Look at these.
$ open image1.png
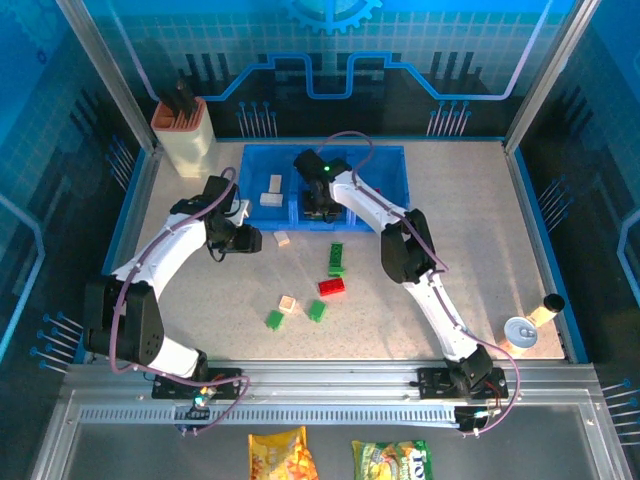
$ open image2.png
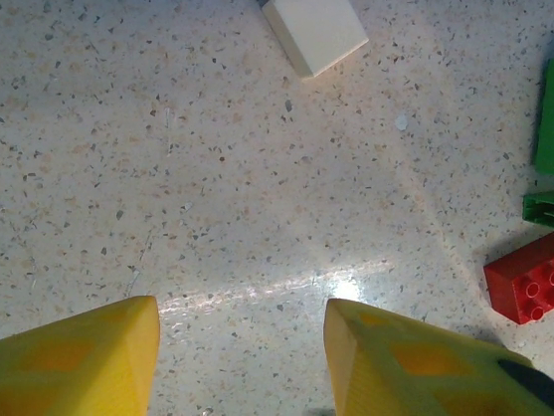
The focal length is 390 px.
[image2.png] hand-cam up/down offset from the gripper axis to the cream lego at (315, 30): 53 millimeters up
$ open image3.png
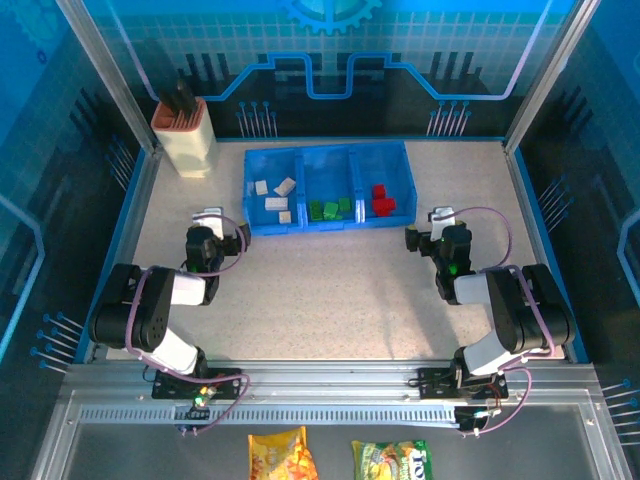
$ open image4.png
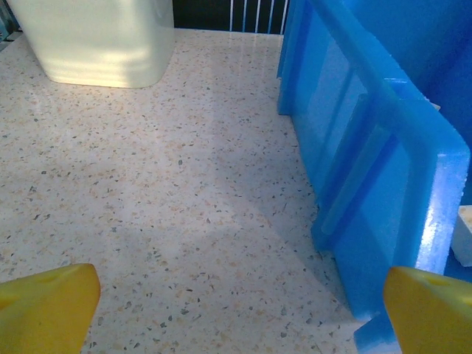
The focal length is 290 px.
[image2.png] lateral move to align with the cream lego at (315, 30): 32 millimeters to the right
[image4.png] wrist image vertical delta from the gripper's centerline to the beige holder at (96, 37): 68 millimeters up
